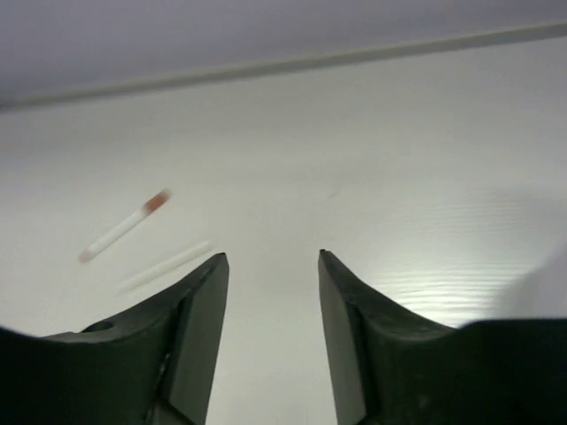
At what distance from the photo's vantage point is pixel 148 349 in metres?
0.065

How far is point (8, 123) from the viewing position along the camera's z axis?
0.593m

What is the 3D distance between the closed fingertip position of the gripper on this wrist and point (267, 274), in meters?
0.212

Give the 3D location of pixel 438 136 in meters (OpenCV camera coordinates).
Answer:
(0.168, -0.085, 0.380)

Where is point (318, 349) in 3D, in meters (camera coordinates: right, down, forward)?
(0.030, 0.121, 0.315)

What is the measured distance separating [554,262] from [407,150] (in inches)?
6.75

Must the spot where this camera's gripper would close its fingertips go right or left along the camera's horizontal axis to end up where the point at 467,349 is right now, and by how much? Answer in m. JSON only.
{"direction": "right", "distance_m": 0.024}

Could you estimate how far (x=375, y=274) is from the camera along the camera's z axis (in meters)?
0.332

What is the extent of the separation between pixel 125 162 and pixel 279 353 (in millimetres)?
334

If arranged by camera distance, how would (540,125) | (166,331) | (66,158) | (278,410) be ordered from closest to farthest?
(166,331)
(278,410)
(540,125)
(66,158)

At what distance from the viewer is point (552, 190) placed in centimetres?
32.6

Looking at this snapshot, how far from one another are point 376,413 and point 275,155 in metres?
0.373

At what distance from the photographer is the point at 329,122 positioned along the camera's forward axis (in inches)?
16.73

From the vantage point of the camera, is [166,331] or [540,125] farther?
[540,125]

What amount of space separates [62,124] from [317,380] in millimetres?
543

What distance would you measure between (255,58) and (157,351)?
528mm

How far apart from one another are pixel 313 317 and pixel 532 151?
0.898 ft

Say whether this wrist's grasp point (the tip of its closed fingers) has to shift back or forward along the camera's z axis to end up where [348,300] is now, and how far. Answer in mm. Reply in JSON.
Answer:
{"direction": "back", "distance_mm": 58}

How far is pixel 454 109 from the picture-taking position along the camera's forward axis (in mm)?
391

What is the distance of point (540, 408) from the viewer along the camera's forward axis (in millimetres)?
29

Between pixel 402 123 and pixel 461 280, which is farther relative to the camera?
pixel 402 123

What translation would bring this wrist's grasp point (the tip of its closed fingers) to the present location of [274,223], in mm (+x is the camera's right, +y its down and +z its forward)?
(-7, -10, 232)

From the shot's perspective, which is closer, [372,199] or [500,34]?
[372,199]

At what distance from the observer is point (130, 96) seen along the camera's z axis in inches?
21.49

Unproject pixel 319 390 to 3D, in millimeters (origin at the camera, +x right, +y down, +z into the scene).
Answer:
(29, 151, 300)

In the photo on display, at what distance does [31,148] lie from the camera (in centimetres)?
54.6

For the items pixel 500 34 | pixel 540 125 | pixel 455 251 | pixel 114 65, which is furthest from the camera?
pixel 114 65
